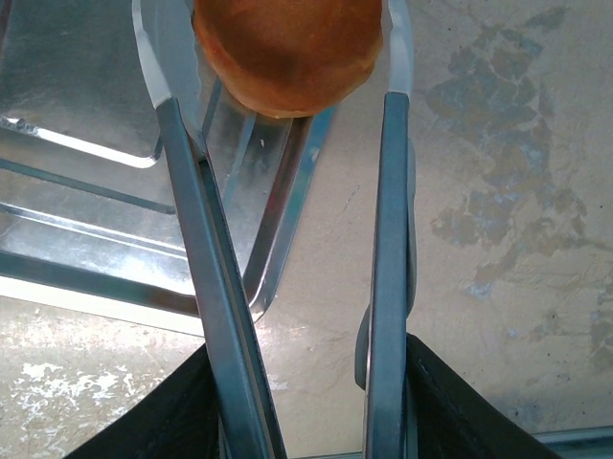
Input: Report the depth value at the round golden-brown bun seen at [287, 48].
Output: Roughly 163 mm from the viewpoint.
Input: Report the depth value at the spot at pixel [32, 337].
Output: Roughly 213 mm from the viewpoint.
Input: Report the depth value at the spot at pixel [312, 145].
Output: Roughly 221 mm from the viewpoint.
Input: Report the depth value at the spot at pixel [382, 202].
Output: Roughly 90 mm from the viewpoint.
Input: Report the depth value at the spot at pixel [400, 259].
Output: Roughly 85 mm from the viewpoint.
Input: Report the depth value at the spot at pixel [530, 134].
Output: Roughly 259 mm from the viewpoint.
